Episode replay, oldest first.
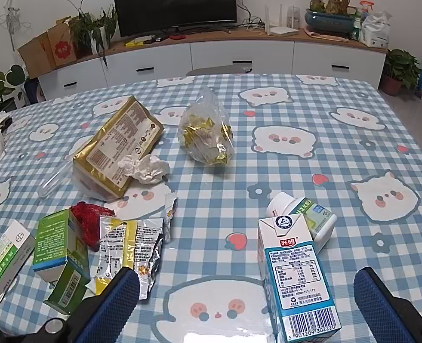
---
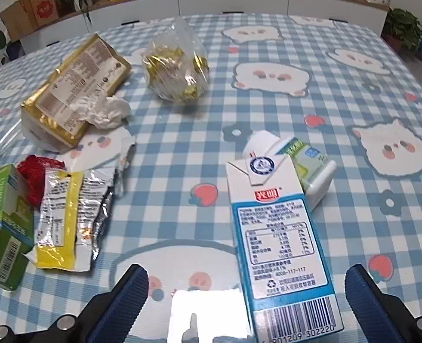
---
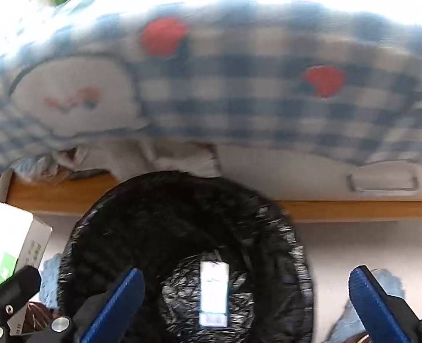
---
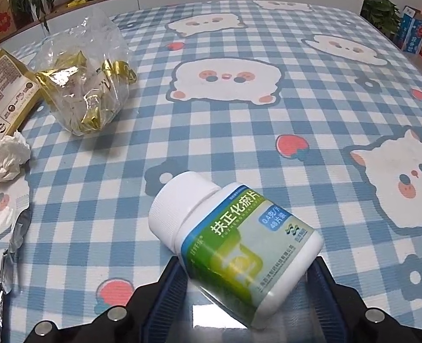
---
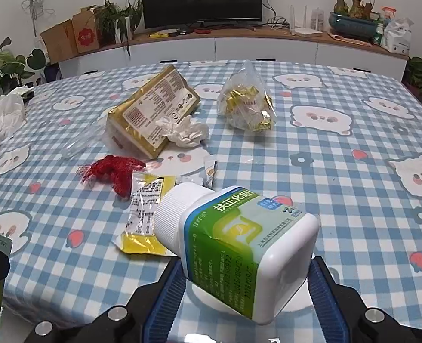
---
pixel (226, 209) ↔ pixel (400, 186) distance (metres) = 0.28
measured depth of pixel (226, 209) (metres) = 0.10
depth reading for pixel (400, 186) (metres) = 0.27
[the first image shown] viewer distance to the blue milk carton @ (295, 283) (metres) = 0.17
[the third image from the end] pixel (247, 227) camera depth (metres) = 0.29
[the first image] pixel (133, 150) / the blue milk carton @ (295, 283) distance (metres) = 0.30
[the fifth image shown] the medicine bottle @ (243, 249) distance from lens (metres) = 0.08
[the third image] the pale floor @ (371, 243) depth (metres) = 0.46
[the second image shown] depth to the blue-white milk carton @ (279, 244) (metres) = 0.12
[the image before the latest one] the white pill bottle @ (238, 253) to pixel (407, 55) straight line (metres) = 1.95
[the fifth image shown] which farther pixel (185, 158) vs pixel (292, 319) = pixel (185, 158)
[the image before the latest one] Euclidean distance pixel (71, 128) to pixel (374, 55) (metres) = 0.35
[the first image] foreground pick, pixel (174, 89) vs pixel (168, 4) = pixel (174, 89)
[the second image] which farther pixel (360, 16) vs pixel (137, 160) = pixel (360, 16)
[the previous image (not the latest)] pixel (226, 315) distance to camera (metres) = 0.11
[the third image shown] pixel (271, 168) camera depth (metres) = 0.28
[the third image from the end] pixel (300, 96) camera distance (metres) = 0.13
